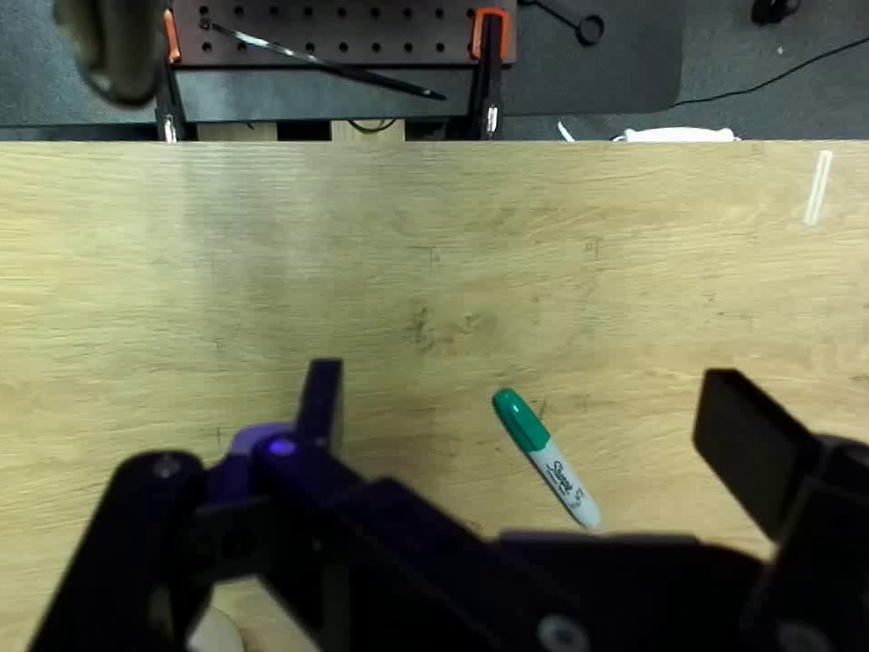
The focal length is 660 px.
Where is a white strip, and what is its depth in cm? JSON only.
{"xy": [817, 186], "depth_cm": 51.9}
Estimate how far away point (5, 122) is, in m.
0.486
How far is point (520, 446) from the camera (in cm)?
49.9
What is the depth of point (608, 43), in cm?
55.2
